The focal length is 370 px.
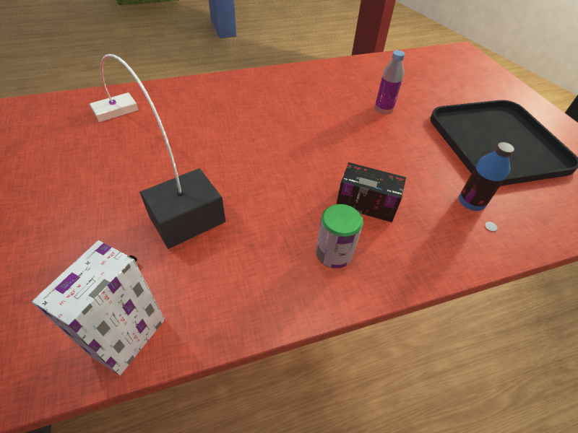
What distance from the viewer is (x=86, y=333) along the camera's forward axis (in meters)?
0.45

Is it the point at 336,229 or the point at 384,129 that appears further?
the point at 384,129

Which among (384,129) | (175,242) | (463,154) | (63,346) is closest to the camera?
(63,346)

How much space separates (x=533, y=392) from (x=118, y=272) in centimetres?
143.3

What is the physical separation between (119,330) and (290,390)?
0.87m

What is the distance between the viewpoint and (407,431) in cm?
117.0

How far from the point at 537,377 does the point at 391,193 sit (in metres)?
1.08

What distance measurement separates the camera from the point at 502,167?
2.386ft

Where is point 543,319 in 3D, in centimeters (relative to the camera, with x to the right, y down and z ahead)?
(100.5, 40.6, 144.2)

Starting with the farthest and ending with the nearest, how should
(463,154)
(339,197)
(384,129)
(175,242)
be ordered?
(384,129) > (463,154) > (339,197) > (175,242)

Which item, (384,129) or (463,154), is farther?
(384,129)

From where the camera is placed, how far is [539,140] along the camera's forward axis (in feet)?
3.24

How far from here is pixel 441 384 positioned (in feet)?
4.16

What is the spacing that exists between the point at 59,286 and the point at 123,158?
500 mm

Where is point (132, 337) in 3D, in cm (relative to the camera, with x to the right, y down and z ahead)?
(-23.7, 18.3, 55.3)

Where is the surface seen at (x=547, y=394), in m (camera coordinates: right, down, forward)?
(0.891, 0.615, 1.261)

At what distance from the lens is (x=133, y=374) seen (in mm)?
565

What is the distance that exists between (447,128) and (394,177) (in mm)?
366

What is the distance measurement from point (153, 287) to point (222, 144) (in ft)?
1.37

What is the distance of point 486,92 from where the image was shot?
45.02 inches

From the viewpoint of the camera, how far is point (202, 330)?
0.61 meters

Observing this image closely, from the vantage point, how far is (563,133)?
3.344 ft
